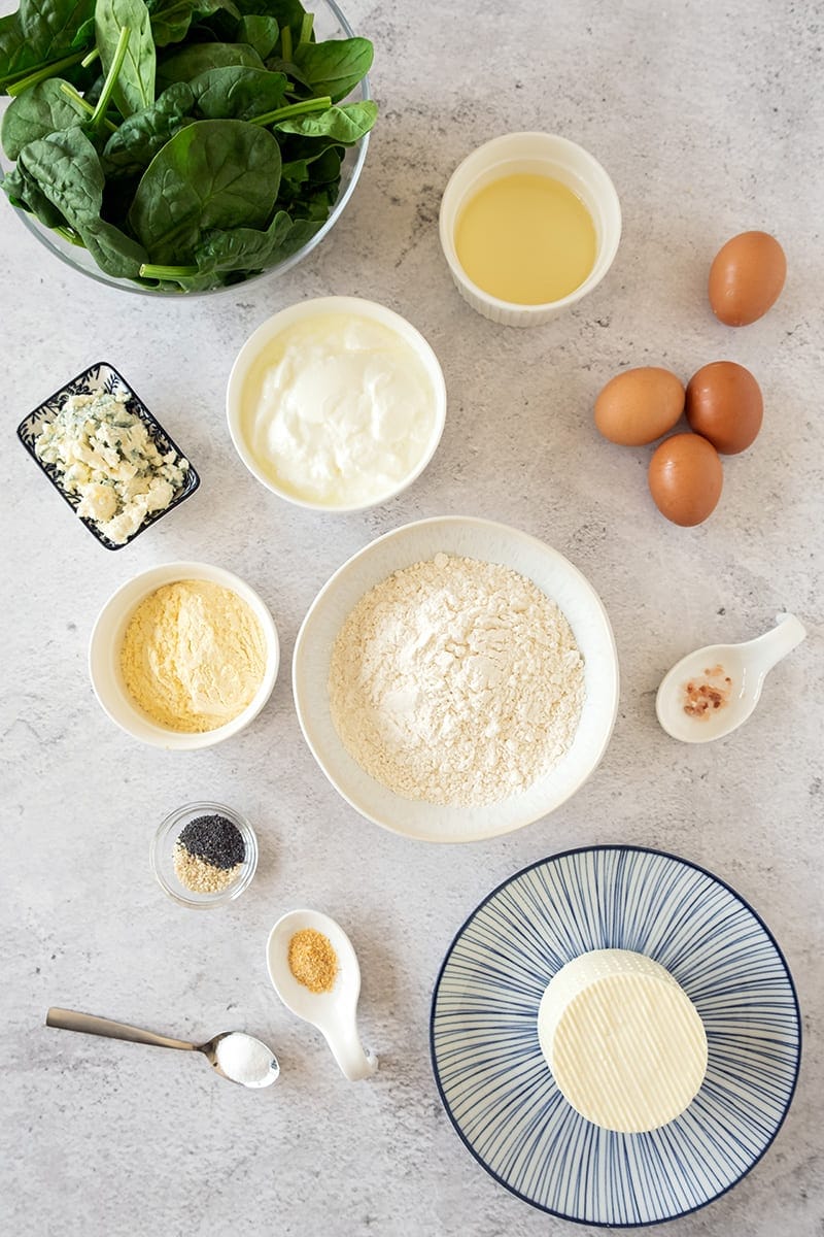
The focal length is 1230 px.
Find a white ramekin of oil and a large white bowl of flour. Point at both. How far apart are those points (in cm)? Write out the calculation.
White ramekin of oil: pixel (528, 227), depth ≈ 72.3 cm
Large white bowl of flour: pixel (421, 699), depth ≈ 68.9 cm
Gap in the image plane ≈ 28.2 cm
Depth gap = 72.3 - 68.9 = 3.4 cm
Straight-line distance = √(gap in the image plane² + depth gap²) = √(28.2² + 3.4²) = 28.4 cm
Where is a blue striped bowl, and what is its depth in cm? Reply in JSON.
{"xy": [522, 1080], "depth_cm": 72.2}
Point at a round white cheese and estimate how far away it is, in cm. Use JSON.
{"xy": [621, 1040], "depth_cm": 68.3}
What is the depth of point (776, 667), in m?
0.744
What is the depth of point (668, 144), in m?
0.749
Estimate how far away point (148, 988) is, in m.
0.754
